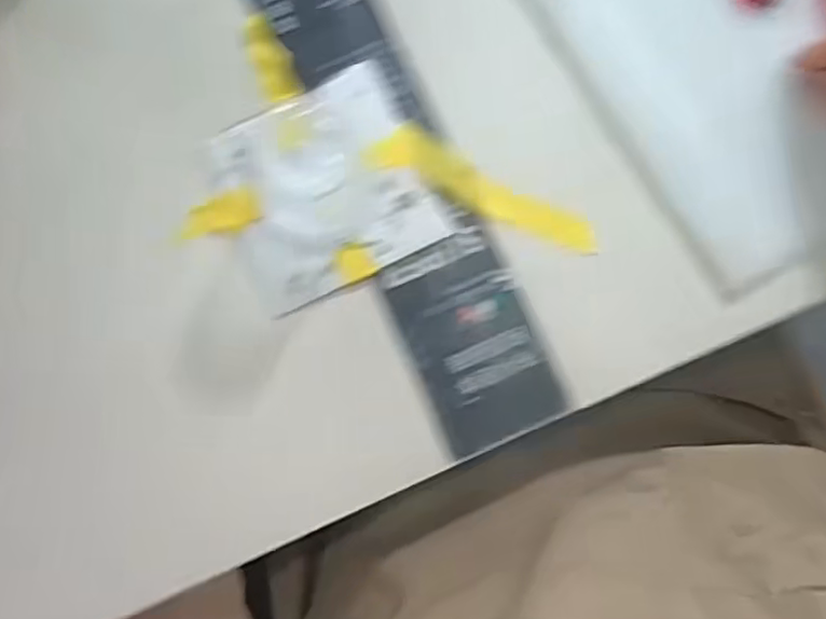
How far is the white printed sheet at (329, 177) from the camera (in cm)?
30.3
